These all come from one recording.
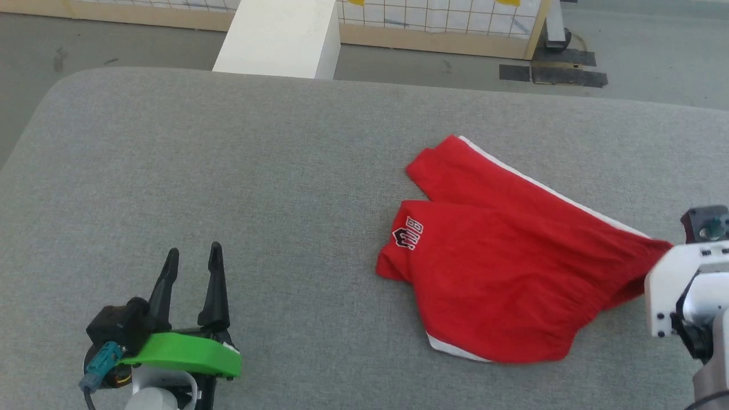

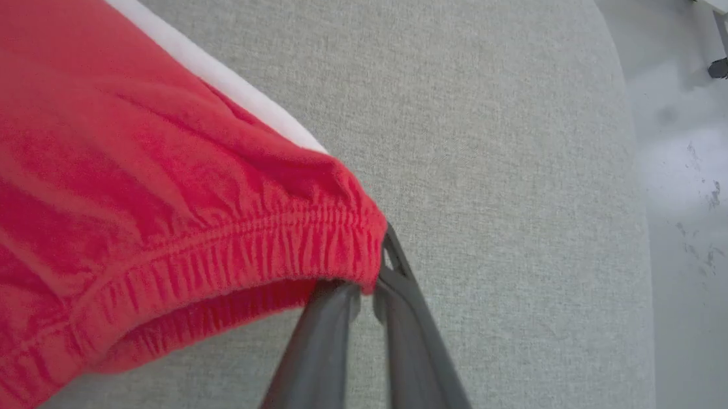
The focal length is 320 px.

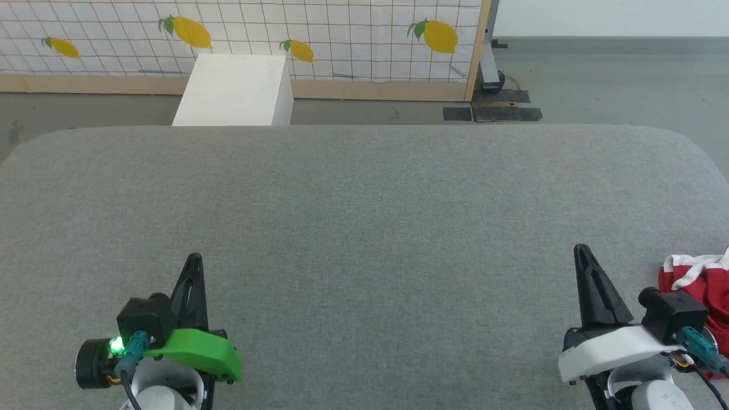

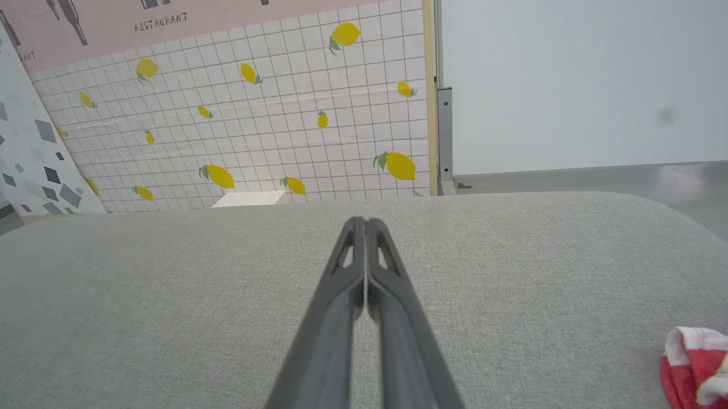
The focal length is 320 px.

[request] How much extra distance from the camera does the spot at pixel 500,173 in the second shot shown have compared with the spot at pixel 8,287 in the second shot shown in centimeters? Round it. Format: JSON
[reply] {"result_cm": 8}
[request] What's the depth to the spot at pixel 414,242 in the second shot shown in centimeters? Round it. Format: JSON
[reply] {"result_cm": 15}
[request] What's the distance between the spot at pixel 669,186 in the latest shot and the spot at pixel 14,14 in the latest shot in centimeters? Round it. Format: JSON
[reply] {"result_cm": 183}
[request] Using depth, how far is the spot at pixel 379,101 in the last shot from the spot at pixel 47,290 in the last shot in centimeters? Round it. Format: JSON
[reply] {"result_cm": 64}
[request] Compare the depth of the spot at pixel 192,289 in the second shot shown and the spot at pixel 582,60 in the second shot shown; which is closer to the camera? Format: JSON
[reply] {"result": "spot at pixel 192,289 in the second shot shown"}
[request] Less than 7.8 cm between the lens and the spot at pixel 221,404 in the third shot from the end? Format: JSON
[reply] {"result": false}
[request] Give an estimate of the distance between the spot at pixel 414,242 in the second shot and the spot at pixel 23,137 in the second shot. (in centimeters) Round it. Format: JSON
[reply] {"result_cm": 16}
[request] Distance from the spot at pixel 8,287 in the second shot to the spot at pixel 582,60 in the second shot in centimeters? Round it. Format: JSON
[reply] {"result_cm": 33}
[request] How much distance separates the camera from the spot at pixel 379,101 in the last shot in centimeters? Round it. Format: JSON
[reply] {"result_cm": 73}
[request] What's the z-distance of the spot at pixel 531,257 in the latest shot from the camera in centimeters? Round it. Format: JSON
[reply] {"result_cm": 29}
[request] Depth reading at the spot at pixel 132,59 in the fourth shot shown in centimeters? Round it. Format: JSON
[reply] {"result_cm": 78}
